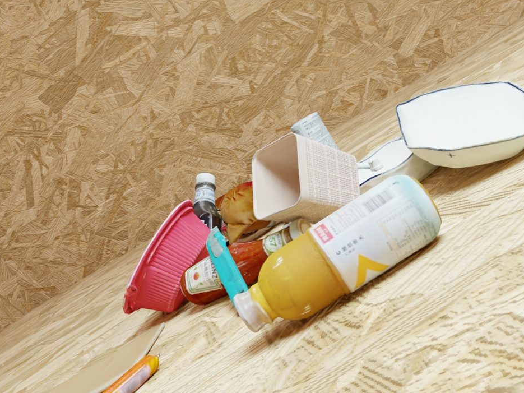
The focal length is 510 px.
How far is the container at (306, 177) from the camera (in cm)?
64.3
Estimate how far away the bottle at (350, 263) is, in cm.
45.0
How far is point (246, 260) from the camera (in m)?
0.635
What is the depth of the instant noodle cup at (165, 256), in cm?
78.1
